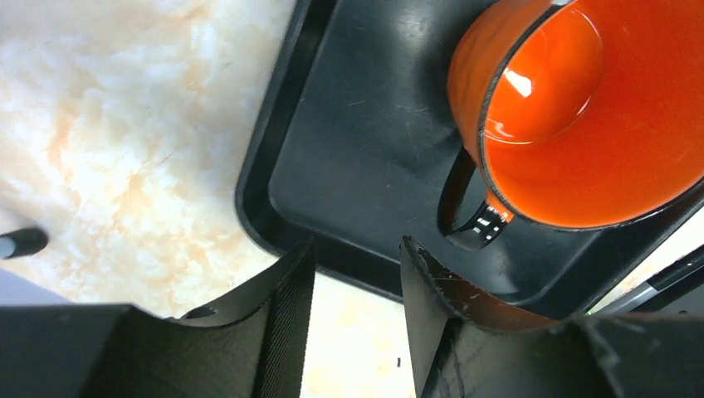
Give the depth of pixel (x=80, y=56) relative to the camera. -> 19.9 cm.
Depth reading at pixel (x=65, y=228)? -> 25.8 cm.
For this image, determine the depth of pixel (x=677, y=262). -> 24.3 cm.
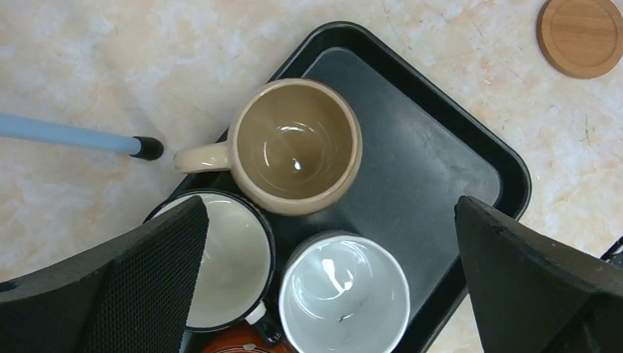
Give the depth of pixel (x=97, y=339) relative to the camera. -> 8.4 cm.
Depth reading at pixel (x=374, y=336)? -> 31.1 cm.
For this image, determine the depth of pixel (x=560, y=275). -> 8.0 cm.
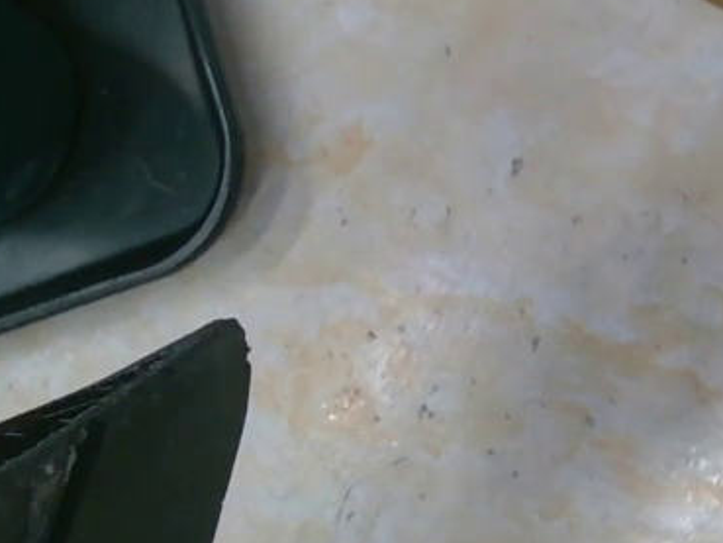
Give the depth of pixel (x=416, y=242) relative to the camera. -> 27.5 cm.
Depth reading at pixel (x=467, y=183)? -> 27.1 cm.
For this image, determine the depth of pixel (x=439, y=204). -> 27.3 cm.
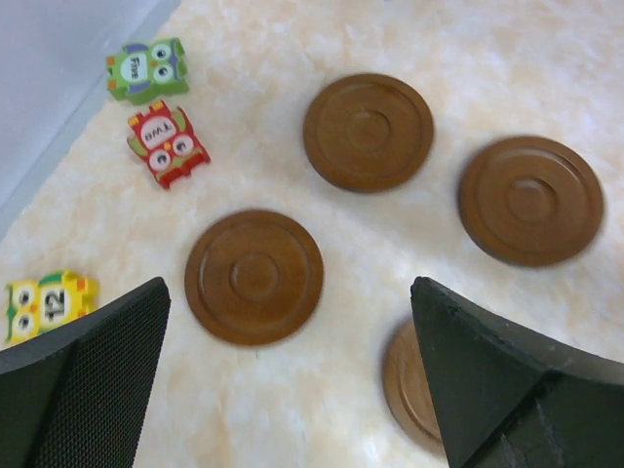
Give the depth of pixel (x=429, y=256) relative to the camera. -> 33.7 cm.
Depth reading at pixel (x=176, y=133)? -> 35.1 cm.
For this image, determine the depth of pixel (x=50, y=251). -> 34.5 cm.
